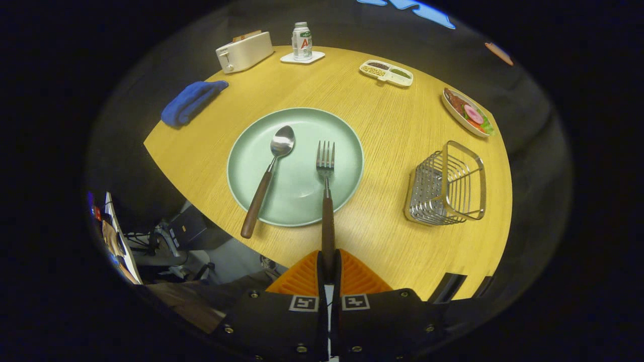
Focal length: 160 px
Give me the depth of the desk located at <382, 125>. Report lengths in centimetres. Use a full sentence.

The desk located at <382, 125> is at a depth of 28.6 cm.

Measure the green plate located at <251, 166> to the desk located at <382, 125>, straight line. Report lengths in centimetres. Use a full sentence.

Between the green plate located at <251, 166> and the desk located at <382, 125>, the distance is 25.2 cm.

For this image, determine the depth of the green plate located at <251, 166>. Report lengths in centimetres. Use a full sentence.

The scene depth at the green plate located at <251, 166> is 24.7 cm.

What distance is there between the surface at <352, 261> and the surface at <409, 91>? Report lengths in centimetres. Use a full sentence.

The direct distance between the surface at <352, 261> and the surface at <409, 91> works out to 48.8 cm.

